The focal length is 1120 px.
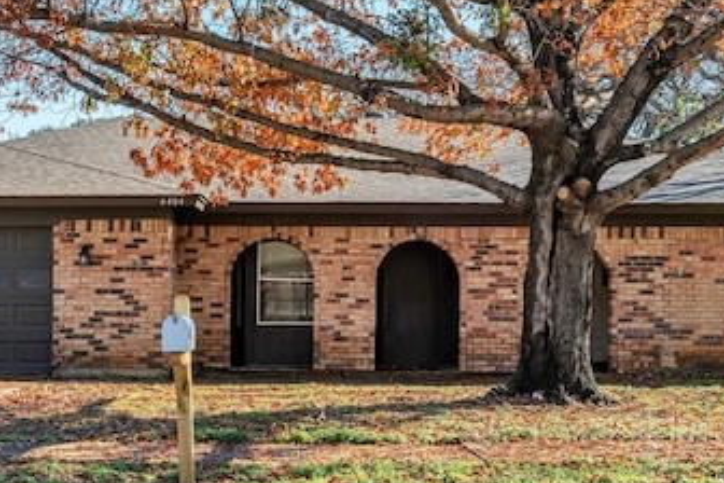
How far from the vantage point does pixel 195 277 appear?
18.3 m

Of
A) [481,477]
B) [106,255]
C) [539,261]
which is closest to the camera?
[481,477]

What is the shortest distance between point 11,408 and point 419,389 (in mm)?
5466

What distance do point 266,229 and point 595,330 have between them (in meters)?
5.87

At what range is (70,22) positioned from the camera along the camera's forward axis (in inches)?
451

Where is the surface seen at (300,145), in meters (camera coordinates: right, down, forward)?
(-0.79, -1.23, 14.50)

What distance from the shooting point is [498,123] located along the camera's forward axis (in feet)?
41.9

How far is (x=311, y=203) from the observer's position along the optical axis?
17563 mm

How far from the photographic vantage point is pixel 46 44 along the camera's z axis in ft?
38.1

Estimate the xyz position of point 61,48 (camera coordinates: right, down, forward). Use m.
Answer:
(-3.21, -2.05, 11.95)

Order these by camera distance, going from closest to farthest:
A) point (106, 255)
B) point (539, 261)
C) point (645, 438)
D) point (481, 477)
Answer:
point (481, 477)
point (645, 438)
point (539, 261)
point (106, 255)

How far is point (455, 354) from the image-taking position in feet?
64.2

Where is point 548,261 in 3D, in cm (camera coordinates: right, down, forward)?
(220, 25, 1344)

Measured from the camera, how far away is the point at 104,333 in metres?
17.3

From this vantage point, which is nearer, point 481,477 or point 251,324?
point 481,477

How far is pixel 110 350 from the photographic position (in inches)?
678

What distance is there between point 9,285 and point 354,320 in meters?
5.54

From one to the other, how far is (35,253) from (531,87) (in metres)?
8.91

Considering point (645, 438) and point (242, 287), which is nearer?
point (645, 438)

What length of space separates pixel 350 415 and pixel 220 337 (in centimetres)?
674

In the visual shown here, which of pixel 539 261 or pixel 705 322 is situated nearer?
pixel 539 261

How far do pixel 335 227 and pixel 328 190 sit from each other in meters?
1.59

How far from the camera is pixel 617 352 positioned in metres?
18.2
